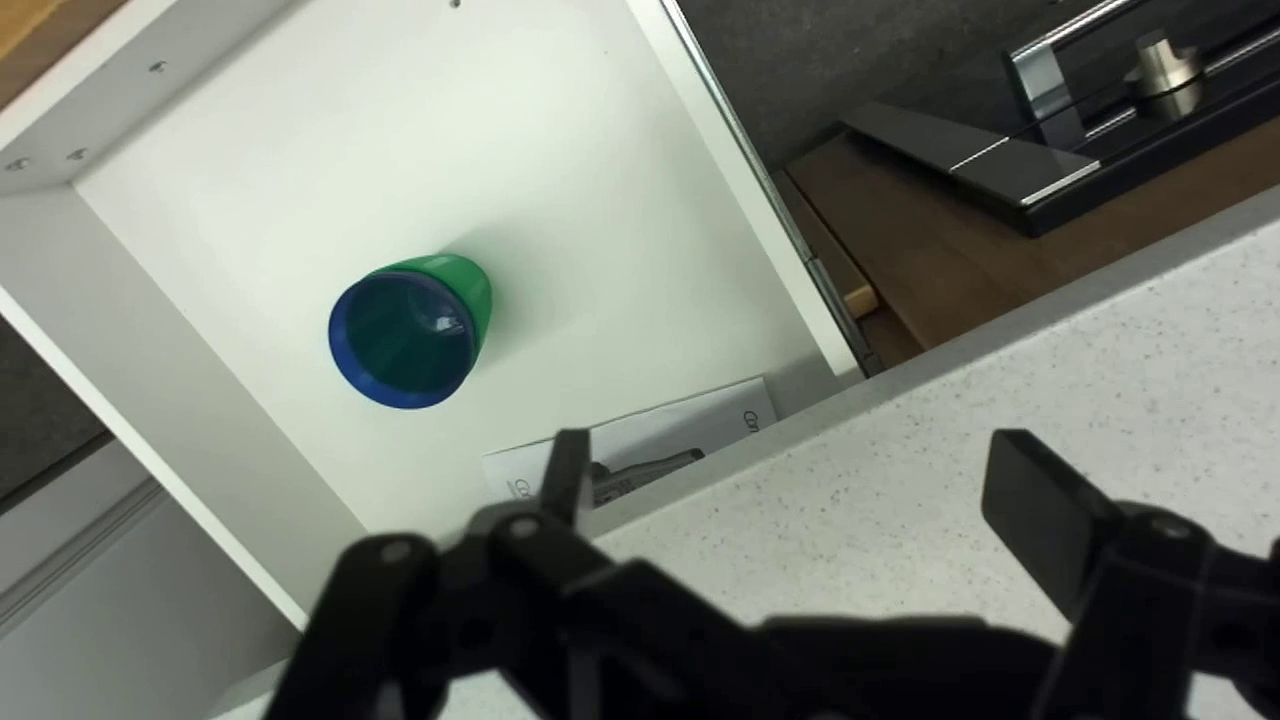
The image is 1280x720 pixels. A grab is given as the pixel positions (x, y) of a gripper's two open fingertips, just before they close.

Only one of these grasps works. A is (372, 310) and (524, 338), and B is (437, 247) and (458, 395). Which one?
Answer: B

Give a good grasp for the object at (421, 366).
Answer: [[361, 267], [474, 383]]

